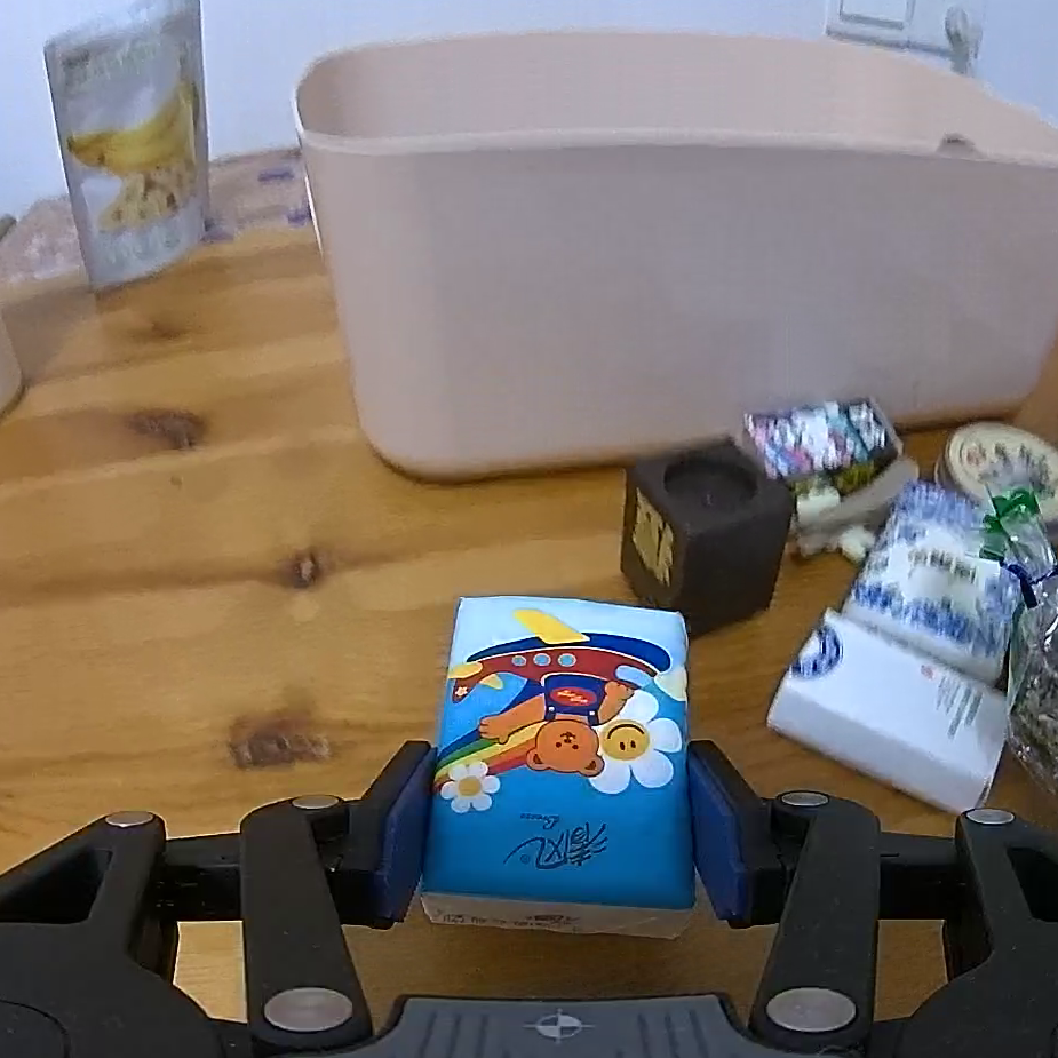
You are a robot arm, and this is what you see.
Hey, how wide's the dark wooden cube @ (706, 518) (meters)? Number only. 0.044
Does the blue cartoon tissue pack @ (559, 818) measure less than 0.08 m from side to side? yes
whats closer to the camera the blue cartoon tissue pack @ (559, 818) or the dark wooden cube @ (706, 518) blue cartoon tissue pack
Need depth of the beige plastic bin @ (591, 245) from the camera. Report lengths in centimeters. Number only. 22.9
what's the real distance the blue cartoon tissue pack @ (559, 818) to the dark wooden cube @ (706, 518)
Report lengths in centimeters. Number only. 10.7
